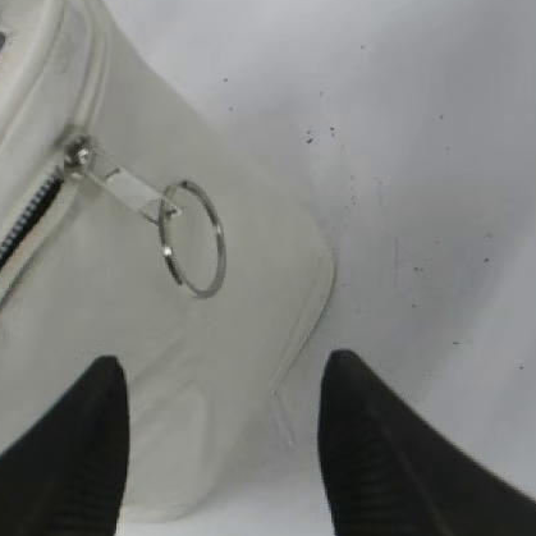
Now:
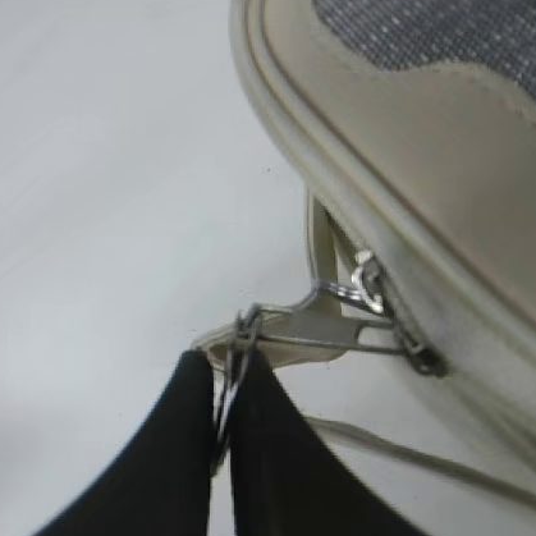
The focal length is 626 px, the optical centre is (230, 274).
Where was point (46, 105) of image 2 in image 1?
out of view
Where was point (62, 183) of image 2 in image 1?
out of view
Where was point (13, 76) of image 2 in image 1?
out of view
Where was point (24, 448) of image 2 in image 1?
out of view
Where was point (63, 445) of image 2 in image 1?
out of view
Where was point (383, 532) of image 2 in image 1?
on the gripper
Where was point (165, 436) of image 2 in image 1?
on the gripper
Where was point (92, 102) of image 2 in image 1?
out of view
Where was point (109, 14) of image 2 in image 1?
out of view
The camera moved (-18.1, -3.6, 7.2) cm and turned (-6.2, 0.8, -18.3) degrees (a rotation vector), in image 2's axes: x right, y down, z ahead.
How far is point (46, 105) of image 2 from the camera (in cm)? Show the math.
Same point in image 1: out of view, so can't triangulate
Depth: about 32.1 cm
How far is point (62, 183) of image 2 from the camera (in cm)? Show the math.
Same point in image 1: out of view, so can't triangulate
Depth: about 29.5 cm
